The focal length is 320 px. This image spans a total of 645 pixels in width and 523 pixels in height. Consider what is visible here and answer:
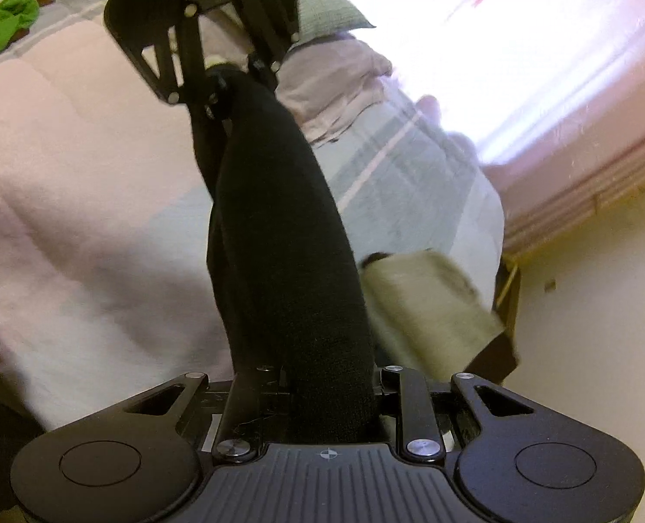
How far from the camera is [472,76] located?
137.2cm

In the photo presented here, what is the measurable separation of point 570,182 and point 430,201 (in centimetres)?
122.6

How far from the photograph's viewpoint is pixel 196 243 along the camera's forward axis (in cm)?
54.4

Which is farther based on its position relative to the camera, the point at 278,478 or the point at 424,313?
the point at 424,313

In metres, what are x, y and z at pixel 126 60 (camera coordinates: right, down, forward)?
(-0.541, -0.569, 0.647)

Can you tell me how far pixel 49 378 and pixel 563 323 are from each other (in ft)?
6.970

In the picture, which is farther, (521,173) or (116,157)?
(521,173)

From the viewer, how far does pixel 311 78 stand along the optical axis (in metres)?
0.711

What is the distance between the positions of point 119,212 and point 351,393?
562 millimetres

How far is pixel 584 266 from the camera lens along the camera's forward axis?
5.004ft

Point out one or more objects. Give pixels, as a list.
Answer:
- bright window (480, 43)
- green garment (8, 21)

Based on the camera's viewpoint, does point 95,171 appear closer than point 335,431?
No

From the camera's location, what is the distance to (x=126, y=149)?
21.62 inches

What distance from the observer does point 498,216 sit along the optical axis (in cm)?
111.9

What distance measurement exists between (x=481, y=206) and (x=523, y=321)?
117.0 cm

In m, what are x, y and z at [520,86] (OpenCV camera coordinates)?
(1.022, -0.919, 1.265)

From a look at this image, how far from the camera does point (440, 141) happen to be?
1.117m

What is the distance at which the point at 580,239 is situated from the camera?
5.373ft
